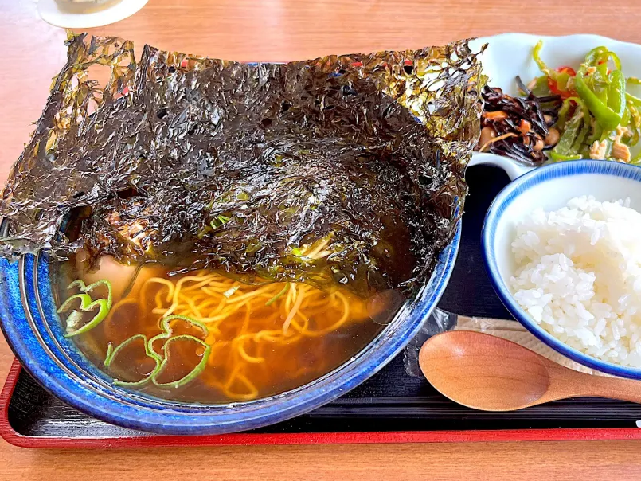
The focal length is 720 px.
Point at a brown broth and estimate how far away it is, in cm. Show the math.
Pixel: (227, 334)
Edge pixels: (62, 318), (370, 339)
Size in the image = √((370 - 62)² + (339 - 318)²) = 309 px
Real size ≈ 13.8 cm
Distance from the camera = focal length · real size / size in the image = 720 · 13.8 / 309 = 32.2 cm
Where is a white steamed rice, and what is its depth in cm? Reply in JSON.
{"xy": [615, 283], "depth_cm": 32.3}
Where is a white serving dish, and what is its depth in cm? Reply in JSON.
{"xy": [635, 61], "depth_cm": 43.4}
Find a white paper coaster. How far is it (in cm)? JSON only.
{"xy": [100, 16], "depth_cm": 51.7}
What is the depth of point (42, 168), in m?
0.31
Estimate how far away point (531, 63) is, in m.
0.44
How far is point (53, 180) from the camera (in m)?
0.31
